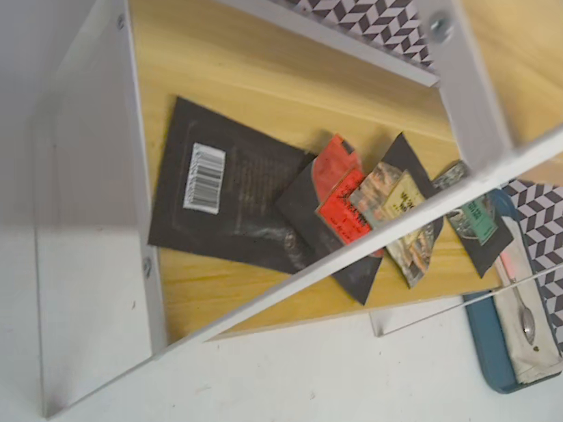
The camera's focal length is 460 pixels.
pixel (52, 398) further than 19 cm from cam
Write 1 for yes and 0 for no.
1
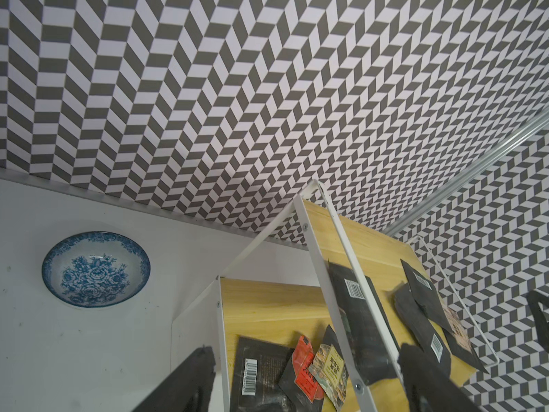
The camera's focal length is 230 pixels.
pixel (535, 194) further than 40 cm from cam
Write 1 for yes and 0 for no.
1
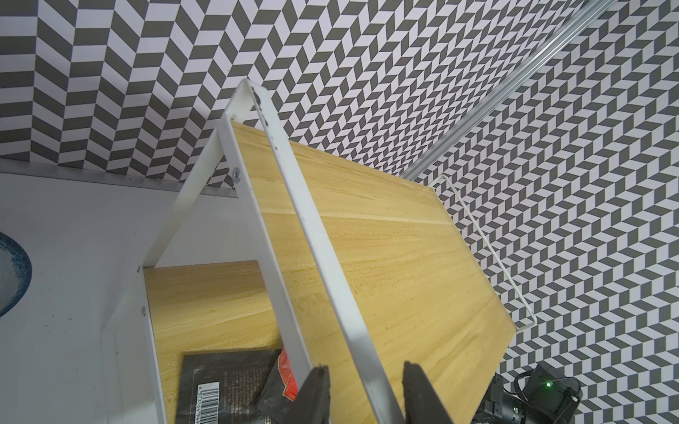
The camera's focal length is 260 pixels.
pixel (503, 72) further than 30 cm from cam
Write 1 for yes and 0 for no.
1
